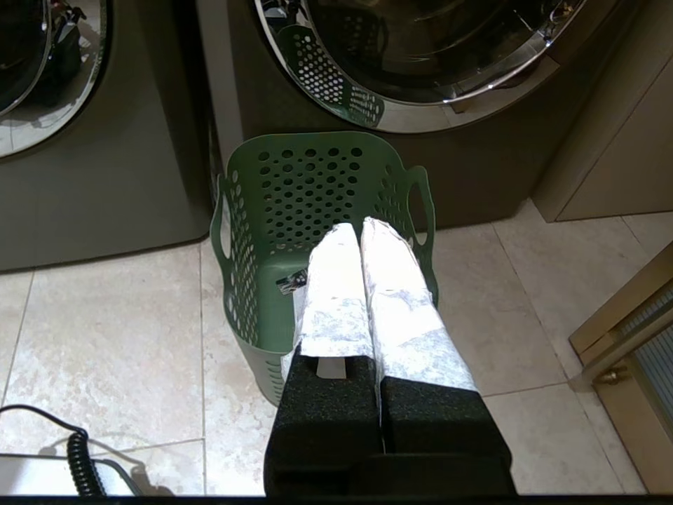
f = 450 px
Operator: Is the spot at 578,375 or is the spot at 100,75 the farther one from the camera?
Robot: The spot at 578,375
Operator: How far back from the lens is the spot at 242,442, in cm?
Robot: Around 74.5 centimetres
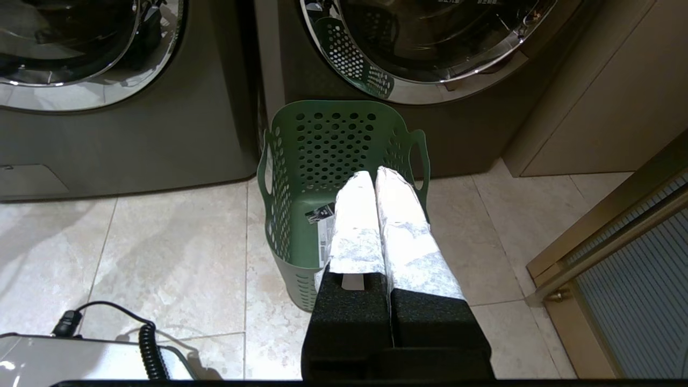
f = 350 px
Operator: Is the spot at 248,373 or is the spot at 456,198 the farther one from the camera?
Robot: The spot at 456,198
Operator: How far back from the lens is the spot at 29,30, in cm?
Robot: Around 57.0 centimetres
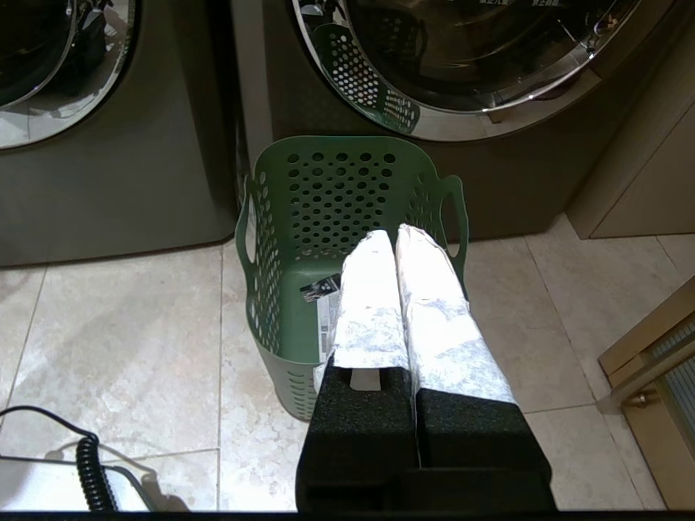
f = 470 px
Operator: Is the spot at 595,485 or is the spot at 6,92 the farther one from the camera?
Robot: The spot at 595,485
Operator: How far back from the lens is the spot at 211,133, in cm?
Robot: Around 76.9 centimetres
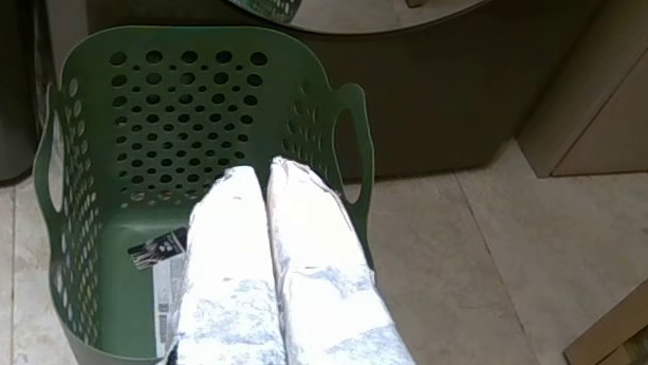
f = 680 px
Operator: Is the spot at 557,302 or is the spot at 227,94 the farther one from the camera?
Robot: The spot at 557,302
Operator: How far back from the lens is the spot at 93,94, in cm?
Robot: Around 73.7 centimetres
